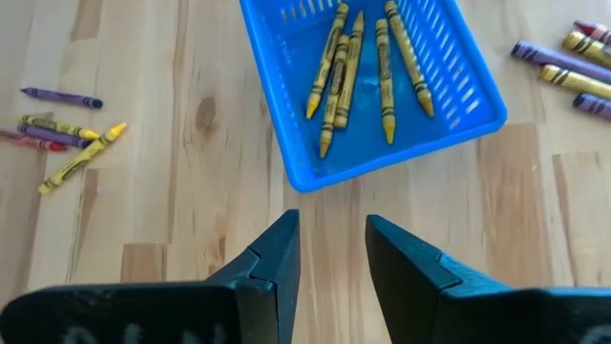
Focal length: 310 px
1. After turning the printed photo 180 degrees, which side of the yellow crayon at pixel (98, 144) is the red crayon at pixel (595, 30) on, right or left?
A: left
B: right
A: left
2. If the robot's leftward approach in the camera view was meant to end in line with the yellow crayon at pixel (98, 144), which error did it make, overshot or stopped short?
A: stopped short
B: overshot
A: stopped short
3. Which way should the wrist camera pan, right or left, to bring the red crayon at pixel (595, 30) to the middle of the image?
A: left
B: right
B: right
